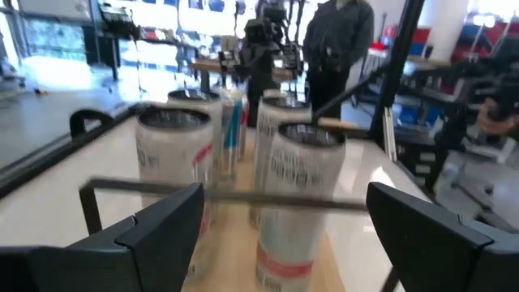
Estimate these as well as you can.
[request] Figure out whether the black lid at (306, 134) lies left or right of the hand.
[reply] I'm going with right.
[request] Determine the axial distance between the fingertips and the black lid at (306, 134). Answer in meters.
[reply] Around 0.099 meters forward.
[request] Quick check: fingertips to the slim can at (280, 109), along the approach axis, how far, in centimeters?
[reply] 17.0 centimeters along the approach axis.
